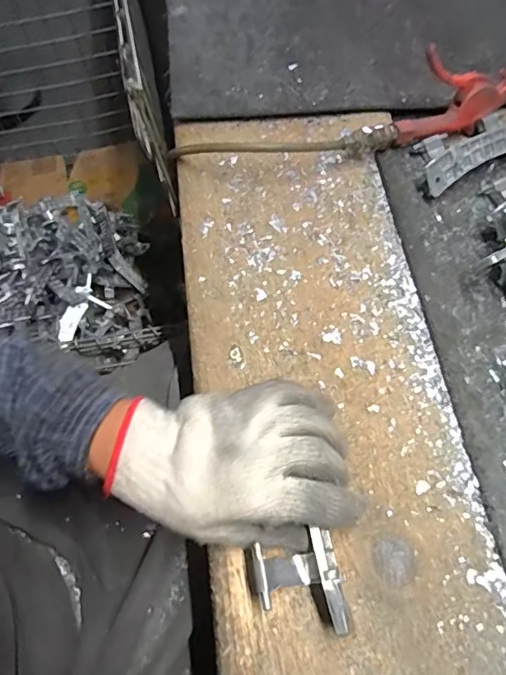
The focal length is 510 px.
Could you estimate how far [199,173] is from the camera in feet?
1.674

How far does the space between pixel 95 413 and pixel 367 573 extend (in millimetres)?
216

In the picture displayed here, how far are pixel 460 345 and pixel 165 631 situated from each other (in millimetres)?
346

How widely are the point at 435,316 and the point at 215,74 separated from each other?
1.185 feet

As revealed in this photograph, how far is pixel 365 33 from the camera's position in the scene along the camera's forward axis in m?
0.610

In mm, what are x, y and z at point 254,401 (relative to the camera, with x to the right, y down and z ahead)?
(0, 44, 342)

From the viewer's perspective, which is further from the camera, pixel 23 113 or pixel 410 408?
pixel 23 113

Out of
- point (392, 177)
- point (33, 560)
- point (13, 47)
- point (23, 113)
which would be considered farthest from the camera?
point (23, 113)

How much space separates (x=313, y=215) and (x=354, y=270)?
0.237 feet

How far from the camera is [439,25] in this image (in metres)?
0.618

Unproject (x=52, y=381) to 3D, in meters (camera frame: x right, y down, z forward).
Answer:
(-0.137, 0.030, 0.336)

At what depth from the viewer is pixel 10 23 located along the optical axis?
3.512 ft

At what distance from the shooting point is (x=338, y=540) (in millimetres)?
357

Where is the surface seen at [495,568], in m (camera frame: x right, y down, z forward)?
(0.163, 0.157, 0.348)

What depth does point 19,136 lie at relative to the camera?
1.345 metres

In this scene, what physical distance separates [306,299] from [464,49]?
39.0 centimetres

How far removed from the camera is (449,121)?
1.737 ft

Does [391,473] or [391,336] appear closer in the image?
[391,473]

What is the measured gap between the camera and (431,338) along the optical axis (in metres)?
0.429

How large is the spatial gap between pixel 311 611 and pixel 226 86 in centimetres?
51.2

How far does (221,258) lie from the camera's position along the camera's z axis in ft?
1.521

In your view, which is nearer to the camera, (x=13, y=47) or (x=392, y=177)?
(x=392, y=177)

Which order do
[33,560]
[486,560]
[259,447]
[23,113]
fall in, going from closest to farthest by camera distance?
[259,447] < [486,560] < [33,560] < [23,113]
